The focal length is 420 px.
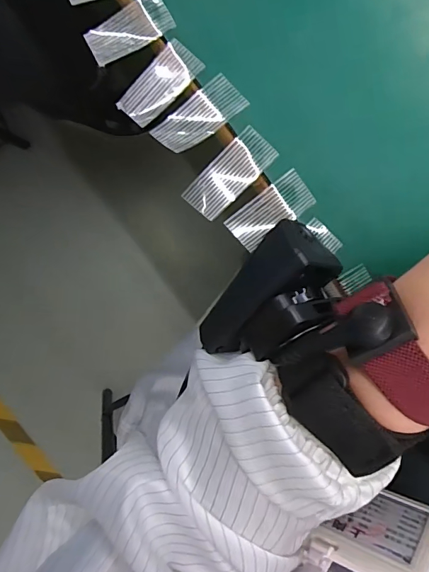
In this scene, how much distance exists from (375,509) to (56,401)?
102.6 cm

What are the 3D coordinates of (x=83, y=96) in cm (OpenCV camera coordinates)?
(-18.4, -26.7, 58.8)

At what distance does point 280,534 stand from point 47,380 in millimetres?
1000

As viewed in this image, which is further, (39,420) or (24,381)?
(39,420)

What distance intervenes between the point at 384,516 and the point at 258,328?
170 mm

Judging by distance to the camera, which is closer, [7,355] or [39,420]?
[7,355]

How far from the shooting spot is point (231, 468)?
179 mm

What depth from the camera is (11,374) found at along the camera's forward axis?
960 mm

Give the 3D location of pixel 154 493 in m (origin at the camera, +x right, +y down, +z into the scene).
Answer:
(-0.027, 0.094, 0.189)

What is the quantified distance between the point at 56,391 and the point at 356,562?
1.033m

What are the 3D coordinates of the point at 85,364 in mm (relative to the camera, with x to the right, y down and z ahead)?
(-364, 222, 1176)

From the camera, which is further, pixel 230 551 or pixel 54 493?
pixel 54 493

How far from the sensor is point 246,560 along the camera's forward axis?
18.4 centimetres

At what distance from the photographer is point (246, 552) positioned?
0.183 m

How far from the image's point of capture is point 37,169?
1.138 metres

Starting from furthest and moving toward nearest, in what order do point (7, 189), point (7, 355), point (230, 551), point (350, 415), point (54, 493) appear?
point (7, 189) > point (7, 355) > point (54, 493) > point (230, 551) > point (350, 415)

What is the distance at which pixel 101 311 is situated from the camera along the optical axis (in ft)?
3.904

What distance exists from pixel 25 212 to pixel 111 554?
1138 millimetres

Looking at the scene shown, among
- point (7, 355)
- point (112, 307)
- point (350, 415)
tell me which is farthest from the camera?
point (112, 307)

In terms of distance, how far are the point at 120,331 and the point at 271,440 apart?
3.665 ft

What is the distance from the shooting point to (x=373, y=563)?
0.745ft

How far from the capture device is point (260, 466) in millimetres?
167

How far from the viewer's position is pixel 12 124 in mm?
888
